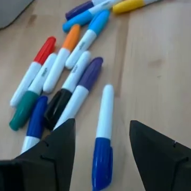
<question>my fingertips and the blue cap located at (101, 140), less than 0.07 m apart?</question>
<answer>yes</answer>
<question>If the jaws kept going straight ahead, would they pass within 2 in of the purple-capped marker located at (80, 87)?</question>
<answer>yes</answer>
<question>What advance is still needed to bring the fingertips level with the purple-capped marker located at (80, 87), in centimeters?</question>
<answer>5.4</answer>
